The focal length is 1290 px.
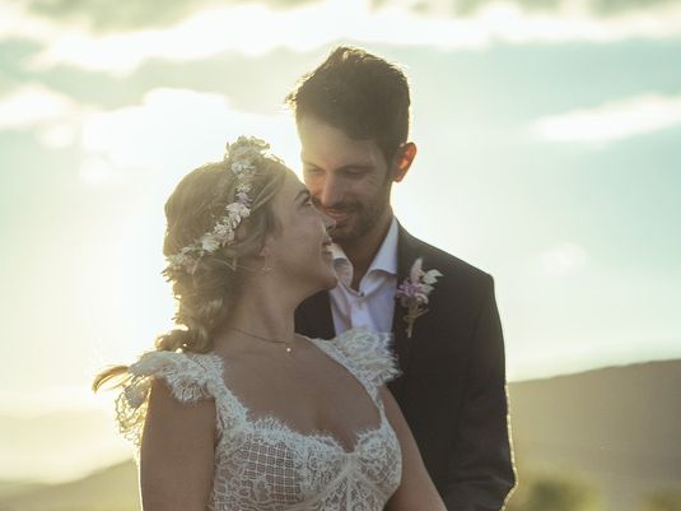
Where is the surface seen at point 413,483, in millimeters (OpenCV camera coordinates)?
(299, 938, 5308)

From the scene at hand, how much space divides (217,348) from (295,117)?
193 centimetres

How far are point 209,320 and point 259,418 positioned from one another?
46cm

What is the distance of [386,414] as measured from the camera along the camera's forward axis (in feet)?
17.8

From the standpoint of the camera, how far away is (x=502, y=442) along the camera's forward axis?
6.51 meters

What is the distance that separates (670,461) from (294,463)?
39812 millimetres

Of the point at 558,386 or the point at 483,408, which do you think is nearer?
the point at 483,408

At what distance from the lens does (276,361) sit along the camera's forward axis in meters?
5.07

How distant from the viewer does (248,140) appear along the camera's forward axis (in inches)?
211

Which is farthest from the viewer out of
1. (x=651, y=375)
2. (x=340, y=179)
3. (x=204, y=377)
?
(x=651, y=375)

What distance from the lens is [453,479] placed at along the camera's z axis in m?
6.43

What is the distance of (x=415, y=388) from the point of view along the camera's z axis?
21.2 ft

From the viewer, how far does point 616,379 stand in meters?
40.9

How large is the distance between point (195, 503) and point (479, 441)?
7.10 ft

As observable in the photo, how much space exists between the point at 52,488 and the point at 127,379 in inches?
2336

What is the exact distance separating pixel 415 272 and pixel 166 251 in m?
1.75

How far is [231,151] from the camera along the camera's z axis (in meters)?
5.33

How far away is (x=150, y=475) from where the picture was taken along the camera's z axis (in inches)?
183

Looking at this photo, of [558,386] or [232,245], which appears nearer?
[232,245]

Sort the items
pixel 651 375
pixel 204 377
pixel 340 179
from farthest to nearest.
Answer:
1. pixel 651 375
2. pixel 340 179
3. pixel 204 377

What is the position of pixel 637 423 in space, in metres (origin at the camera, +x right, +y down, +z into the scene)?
(9.51, 5.39, 41.42)

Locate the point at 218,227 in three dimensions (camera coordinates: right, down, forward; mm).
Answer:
(-483, -111, 5085)
